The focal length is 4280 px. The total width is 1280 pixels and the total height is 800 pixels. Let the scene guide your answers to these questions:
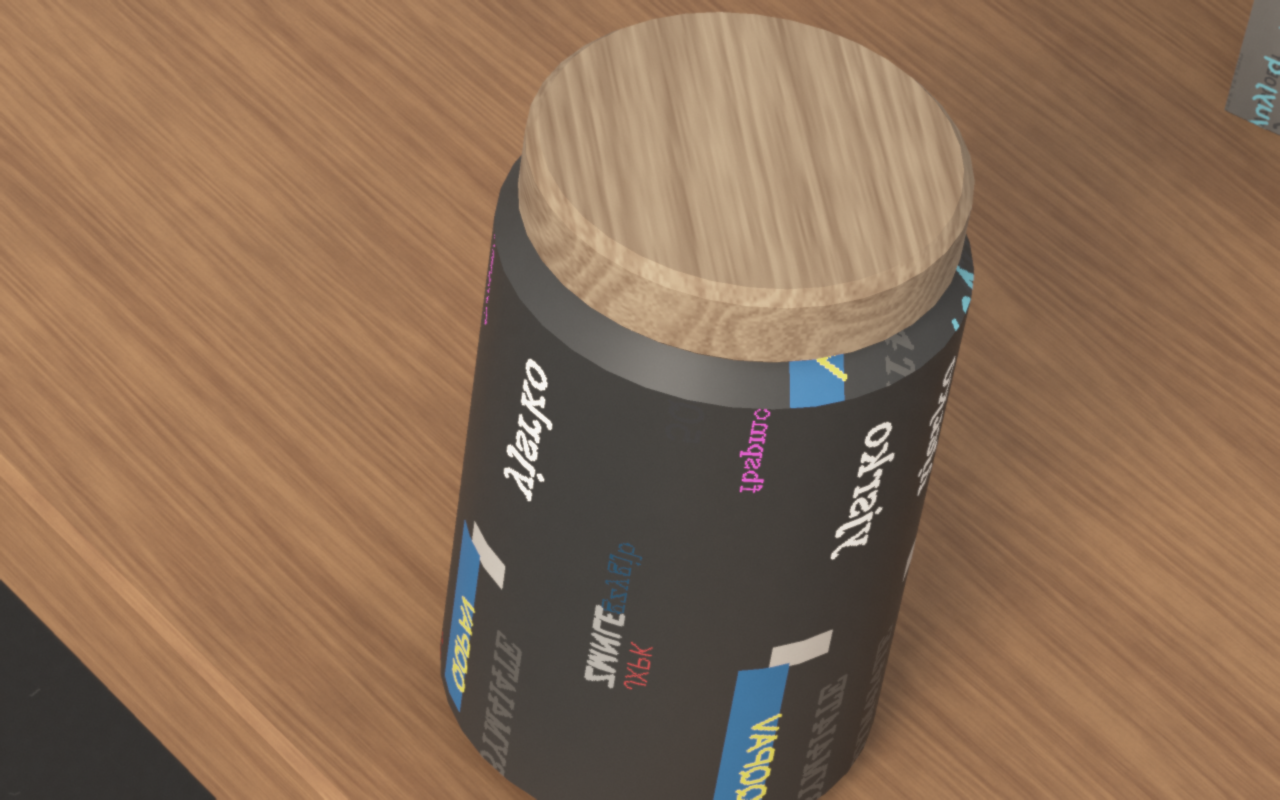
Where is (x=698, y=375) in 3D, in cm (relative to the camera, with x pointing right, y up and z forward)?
(0.9, 0.4, 65.0)

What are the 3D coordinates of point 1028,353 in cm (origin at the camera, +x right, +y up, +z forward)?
(7.5, 0.9, 82.7)

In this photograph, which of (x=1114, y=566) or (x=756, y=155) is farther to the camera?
(x=1114, y=566)

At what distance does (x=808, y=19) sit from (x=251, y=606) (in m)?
0.211

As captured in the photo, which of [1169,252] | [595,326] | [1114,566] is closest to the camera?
[595,326]

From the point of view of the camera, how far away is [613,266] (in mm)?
644

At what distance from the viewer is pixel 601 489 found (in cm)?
66.8

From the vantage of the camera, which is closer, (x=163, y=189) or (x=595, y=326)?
(x=595, y=326)

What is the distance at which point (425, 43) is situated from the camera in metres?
0.874

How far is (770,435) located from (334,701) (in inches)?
4.77

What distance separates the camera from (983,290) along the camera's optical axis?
839 millimetres

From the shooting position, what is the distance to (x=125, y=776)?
1635mm

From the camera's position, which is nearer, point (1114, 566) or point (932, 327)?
point (932, 327)

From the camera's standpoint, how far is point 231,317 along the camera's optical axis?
2.649 feet

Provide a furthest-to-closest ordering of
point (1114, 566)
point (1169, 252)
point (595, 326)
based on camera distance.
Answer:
point (1169, 252), point (1114, 566), point (595, 326)

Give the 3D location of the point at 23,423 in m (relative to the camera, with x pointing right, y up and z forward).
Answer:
(-0.112, -0.004, 0.780)

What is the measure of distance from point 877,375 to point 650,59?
0.064 m

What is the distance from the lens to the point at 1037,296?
0.839m

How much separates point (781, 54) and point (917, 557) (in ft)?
0.439

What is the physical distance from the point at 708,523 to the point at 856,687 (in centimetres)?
6.1

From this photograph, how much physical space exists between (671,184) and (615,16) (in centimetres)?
23.8

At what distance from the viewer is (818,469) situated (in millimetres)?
663

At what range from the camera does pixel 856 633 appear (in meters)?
0.701
